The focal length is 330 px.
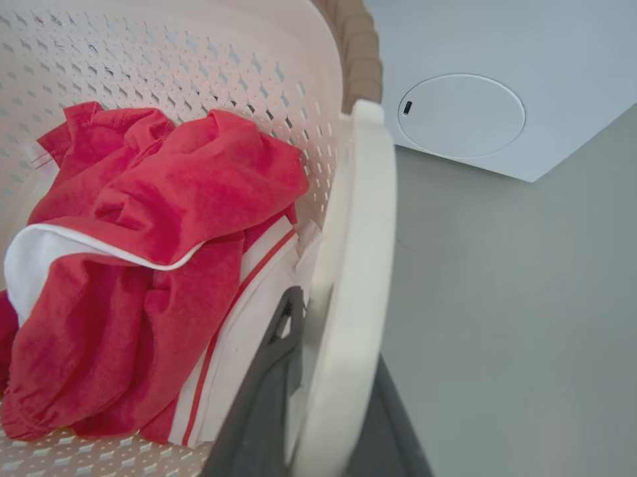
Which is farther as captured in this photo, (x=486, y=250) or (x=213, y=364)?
(x=486, y=250)

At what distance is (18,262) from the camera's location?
0.432 ft

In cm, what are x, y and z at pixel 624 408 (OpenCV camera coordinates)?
(18.0, 10.0, 18.7)

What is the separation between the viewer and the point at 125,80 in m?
0.181

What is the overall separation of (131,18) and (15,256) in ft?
0.387

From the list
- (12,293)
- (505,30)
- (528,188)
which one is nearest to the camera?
(12,293)

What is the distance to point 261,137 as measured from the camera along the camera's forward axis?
6.72 inches

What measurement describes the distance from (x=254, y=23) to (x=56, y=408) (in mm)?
188

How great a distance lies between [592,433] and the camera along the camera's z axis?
0.613ft

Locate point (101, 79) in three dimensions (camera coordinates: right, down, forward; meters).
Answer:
(-0.127, -0.093, 0.185)

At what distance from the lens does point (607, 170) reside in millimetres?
217

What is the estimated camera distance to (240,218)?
0.151m

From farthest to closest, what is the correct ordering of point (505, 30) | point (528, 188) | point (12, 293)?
point (528, 188) > point (505, 30) > point (12, 293)

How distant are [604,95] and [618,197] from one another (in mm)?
66

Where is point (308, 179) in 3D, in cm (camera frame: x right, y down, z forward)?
(-0.5, -3.1, 17.2)

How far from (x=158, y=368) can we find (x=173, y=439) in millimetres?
46

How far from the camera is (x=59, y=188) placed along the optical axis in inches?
7.72

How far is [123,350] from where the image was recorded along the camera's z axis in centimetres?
14.7

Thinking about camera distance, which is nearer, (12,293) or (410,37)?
(12,293)

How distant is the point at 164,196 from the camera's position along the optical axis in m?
0.140

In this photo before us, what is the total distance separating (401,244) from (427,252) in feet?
0.057

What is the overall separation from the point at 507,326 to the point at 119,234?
8.64 inches

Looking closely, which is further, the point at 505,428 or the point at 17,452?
the point at 505,428
